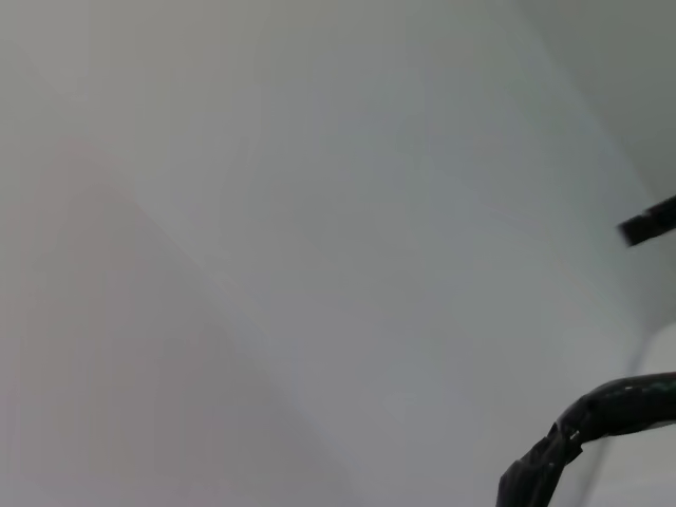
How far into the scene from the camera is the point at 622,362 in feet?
2.14

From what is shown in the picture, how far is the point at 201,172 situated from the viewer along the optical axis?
411mm

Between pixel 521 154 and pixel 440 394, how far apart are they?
31.2cm

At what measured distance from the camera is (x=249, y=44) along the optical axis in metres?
0.48

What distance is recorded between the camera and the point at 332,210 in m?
0.48

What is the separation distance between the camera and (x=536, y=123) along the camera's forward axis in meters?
0.72

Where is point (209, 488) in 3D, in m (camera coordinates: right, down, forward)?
(-0.063, 0.122, 0.339)

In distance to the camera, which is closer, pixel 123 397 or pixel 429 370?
pixel 123 397

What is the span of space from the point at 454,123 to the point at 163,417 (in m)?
0.41

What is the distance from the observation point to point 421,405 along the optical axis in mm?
458

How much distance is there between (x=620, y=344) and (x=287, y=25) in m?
0.45

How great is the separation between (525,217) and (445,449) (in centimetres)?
27.6

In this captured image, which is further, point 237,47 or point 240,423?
point 237,47

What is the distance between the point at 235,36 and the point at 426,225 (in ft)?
0.69

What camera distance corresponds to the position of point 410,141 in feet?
1.86

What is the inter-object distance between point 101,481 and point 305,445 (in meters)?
0.12

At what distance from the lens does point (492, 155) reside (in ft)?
2.10

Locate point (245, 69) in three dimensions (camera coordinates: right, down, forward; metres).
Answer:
(-0.062, -0.136, 0.468)

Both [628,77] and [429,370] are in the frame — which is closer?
[429,370]

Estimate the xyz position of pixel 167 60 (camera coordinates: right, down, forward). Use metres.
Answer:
(-0.106, -0.127, 0.421)

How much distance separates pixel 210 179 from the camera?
1.361ft

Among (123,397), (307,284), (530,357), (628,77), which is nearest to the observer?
(123,397)

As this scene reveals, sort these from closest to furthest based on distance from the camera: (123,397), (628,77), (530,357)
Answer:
(123,397) < (530,357) < (628,77)
